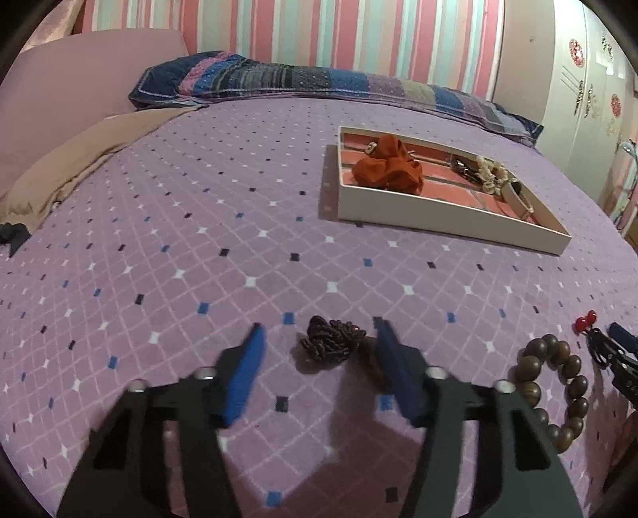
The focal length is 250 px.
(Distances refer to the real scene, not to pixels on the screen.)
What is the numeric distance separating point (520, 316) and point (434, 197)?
7.06 inches

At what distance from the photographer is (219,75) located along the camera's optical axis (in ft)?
2.69

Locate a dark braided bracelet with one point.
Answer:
[332,344]

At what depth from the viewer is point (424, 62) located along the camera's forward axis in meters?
1.16

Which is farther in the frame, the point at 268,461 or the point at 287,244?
the point at 287,244

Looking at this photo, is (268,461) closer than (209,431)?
No

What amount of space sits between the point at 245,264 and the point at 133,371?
0.352ft

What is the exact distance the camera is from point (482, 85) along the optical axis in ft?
3.92

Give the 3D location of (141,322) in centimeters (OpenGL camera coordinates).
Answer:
(-11.6, -3.9, -12.6)

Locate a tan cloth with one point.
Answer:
(80, 159)

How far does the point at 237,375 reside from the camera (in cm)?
7.5

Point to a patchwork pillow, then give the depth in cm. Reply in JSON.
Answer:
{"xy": [279, 84], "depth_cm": 82.5}

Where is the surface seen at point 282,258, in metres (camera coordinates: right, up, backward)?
(-0.027, 0.002, -0.178)

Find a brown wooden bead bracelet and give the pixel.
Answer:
(556,387)

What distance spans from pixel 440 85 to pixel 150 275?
1970 millimetres

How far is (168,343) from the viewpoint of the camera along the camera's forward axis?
0.12m

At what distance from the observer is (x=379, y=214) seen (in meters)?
0.21

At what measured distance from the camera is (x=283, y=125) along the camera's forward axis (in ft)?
1.57

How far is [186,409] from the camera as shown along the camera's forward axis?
0.05m

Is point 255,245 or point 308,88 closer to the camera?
point 255,245

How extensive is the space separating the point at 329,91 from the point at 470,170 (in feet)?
2.56
